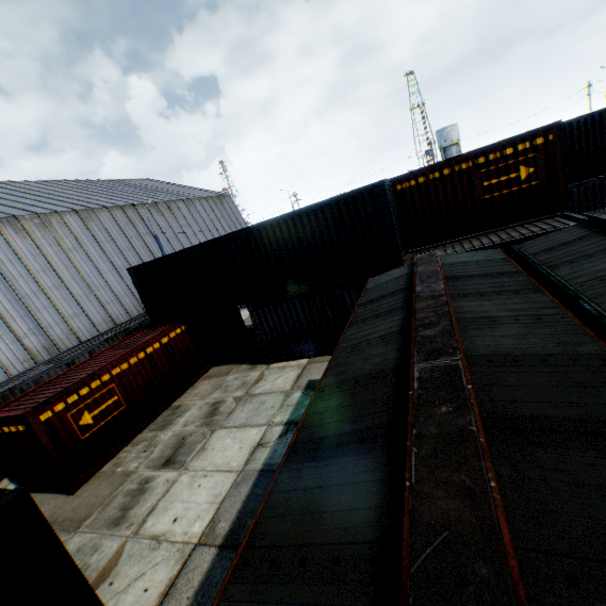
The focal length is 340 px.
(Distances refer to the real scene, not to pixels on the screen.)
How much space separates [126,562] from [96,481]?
4.38m

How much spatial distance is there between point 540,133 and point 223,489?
15.0 metres

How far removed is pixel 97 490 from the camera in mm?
10163

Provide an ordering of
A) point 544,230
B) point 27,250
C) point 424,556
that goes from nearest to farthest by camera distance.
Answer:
point 424,556
point 544,230
point 27,250

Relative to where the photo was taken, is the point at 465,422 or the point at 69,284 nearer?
the point at 465,422

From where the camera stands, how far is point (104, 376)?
12.1 m

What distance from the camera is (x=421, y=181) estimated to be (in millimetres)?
13470

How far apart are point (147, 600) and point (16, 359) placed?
18.2 metres

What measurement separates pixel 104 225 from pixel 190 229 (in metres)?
9.99

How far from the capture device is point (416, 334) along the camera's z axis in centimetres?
444

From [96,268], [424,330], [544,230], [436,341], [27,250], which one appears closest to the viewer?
[436,341]

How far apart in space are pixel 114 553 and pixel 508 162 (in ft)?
54.4

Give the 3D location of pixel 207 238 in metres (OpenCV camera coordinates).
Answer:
(-10.70, -7.20, 38.15)

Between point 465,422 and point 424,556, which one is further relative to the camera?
point 465,422

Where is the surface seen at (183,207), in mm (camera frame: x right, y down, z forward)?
(-12940, -10344, 37167)

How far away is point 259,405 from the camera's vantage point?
12100 millimetres

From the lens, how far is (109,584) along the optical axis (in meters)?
6.84

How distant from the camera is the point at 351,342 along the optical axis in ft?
18.6

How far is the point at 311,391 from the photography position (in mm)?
11882

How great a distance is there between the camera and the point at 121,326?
21102 millimetres

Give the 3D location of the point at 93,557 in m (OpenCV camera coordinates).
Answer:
(-4.87, 5.91, 7.66)

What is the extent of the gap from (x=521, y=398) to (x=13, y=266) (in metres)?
26.5

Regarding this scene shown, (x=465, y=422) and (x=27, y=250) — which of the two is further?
(x=27, y=250)
